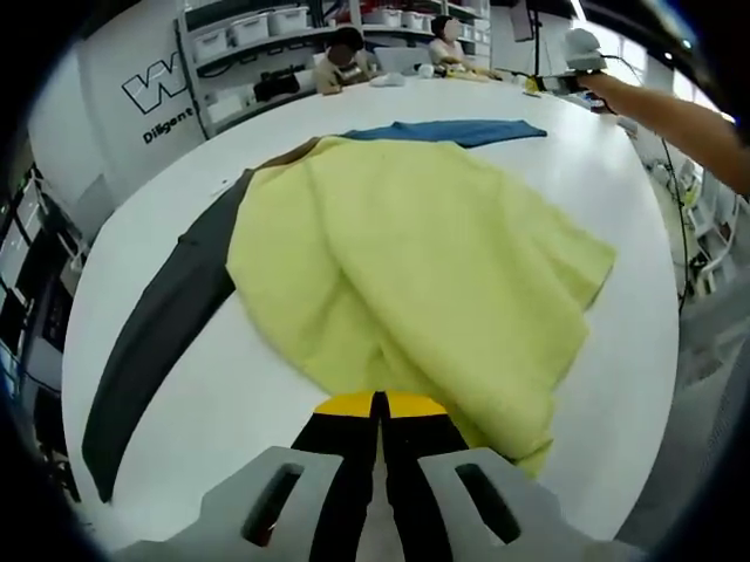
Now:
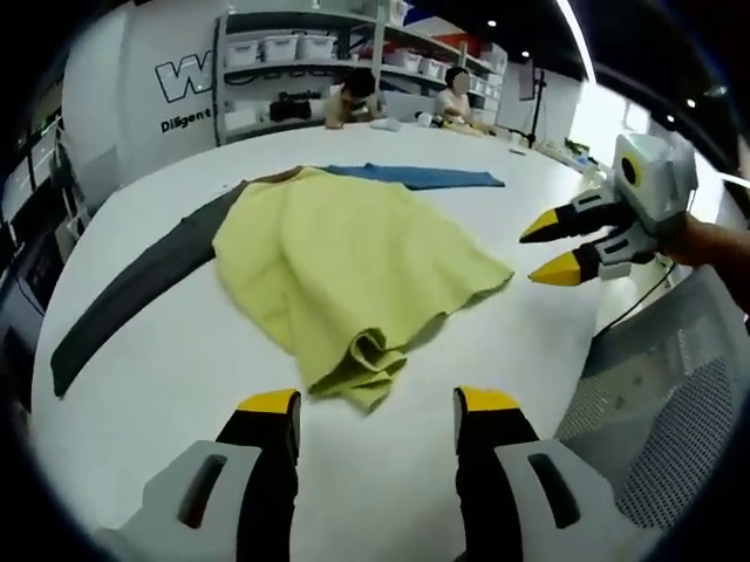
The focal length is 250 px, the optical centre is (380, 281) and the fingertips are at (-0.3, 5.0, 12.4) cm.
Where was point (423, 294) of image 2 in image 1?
[554, 298]
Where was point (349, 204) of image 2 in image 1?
[401, 175]
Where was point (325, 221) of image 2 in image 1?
[383, 208]
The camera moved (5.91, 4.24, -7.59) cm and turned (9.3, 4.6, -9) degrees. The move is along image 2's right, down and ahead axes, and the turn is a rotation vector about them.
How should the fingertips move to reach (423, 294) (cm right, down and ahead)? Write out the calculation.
In image 1: (554, 298)
Lens distortion: too large to triangulate
Estimated depth ≈ 20.1 cm
Right of the camera = (x - centre x) * depth / focal length = (423 - 380) * 20.1 / 250 = 3.5 cm
Down from the camera = (y - centre y) * depth / focal length = (294 - 281) * 20.1 / 250 = 1.0 cm
From the fingertips = (right, down, depth) - fingertips = (3.5, 1.0, 20.1) - (-0.3, 5.0, 12.4) = (3.8, -4.0, 7.7) cm
Would closing now pinch that exact spot? no
